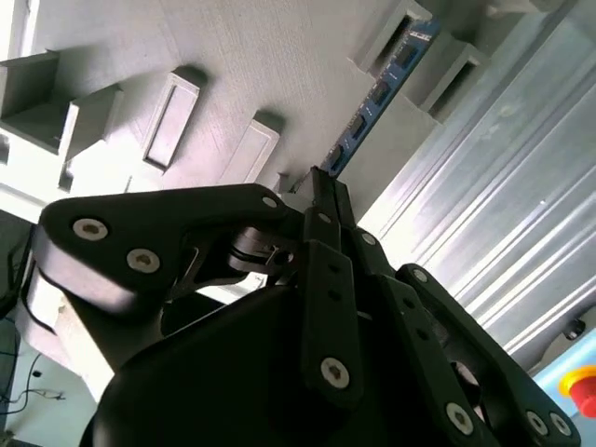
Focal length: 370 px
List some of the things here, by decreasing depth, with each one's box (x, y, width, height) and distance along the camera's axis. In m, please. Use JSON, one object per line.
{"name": "gray rectangular block", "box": [219, 119, 60, 65], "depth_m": 0.201}
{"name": "gray rectangular block", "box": [142, 67, 58, 106], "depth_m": 0.191}
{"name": "gray open box", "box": [0, 51, 120, 119], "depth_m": 0.187}
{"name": "gray open box", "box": [349, 0, 140, 123], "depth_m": 0.167}

